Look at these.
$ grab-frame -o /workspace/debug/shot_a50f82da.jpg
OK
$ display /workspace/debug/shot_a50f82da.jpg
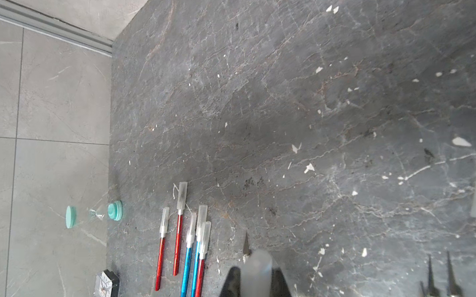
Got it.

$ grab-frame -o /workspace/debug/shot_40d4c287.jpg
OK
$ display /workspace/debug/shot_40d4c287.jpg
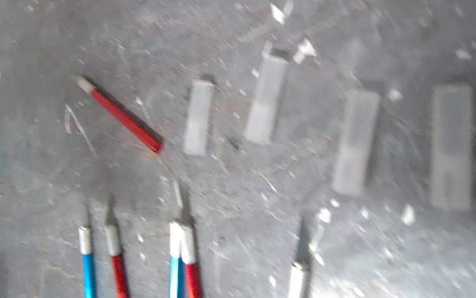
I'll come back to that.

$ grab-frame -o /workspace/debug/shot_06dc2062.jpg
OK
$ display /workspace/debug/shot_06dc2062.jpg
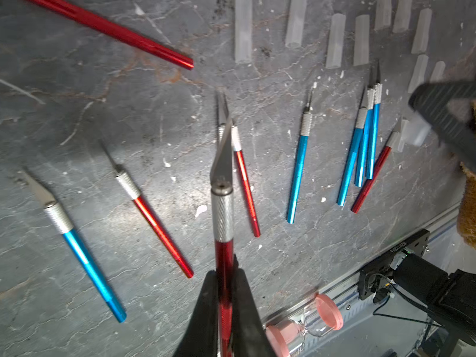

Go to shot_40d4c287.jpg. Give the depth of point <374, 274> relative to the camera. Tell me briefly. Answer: 15.1 centimetres or so.
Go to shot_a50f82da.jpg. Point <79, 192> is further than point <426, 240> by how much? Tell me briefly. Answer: About 50.9 centimetres further away.
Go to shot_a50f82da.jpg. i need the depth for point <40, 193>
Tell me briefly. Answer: Somewhere near 60.5 centimetres.
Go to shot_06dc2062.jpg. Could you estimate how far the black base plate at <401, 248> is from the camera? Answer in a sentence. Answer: It's roughly 39.5 centimetres from the lens.
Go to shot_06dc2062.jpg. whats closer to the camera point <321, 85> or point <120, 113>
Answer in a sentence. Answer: That's point <120, 113>.
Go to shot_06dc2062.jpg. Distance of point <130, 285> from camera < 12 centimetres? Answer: no
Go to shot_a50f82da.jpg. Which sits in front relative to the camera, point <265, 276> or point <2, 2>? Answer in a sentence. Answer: Point <265, 276> is nearer the lens.
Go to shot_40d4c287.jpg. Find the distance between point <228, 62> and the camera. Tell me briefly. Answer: Around 19.6 centimetres.
